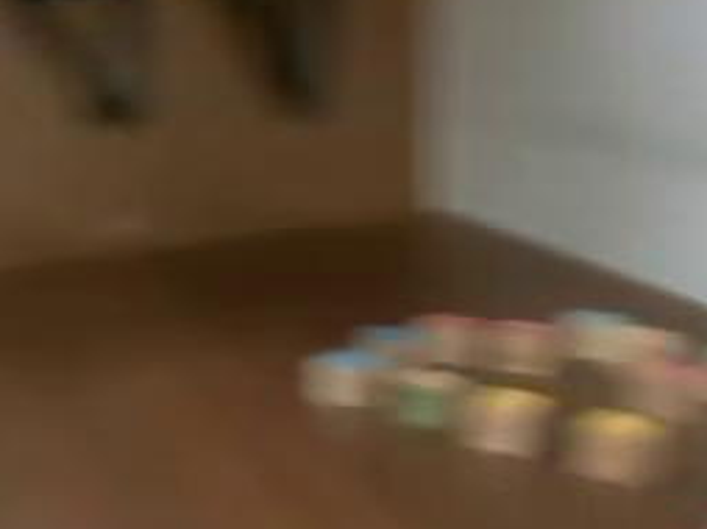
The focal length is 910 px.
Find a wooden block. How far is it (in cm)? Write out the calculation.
Location: (622, 441)
Edges: (572, 439), (668, 455)
Apparent size = √((668 - 572)² + (455 - 439)²) = 97 px
Real size ≈ 6.1 cm
Distance from the camera = focal length · real size / apparent size = 910 · 6.1 / 97 = 57.2 cm
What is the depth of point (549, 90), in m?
0.948
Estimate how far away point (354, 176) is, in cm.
109.6
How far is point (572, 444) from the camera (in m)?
0.574
